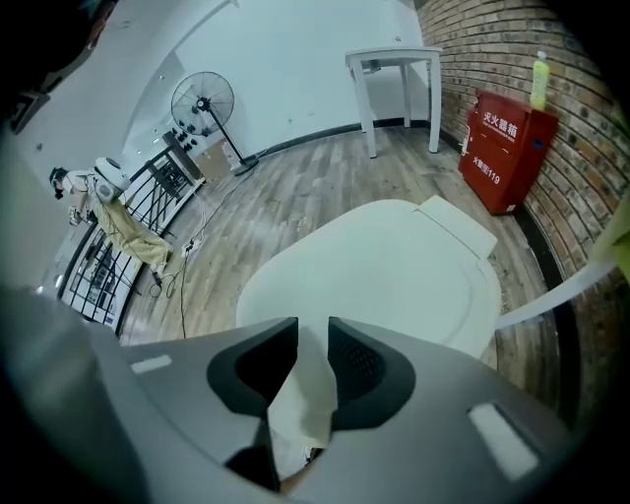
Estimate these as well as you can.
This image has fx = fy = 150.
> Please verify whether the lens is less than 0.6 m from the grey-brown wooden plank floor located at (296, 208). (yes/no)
No
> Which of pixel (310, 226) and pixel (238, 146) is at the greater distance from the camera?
Pixel (238, 146)
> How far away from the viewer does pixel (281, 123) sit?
About 1.52 m
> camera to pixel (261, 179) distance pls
About 1.39 m
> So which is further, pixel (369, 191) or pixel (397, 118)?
Pixel (397, 118)
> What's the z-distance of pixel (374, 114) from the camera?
About 1.28 m
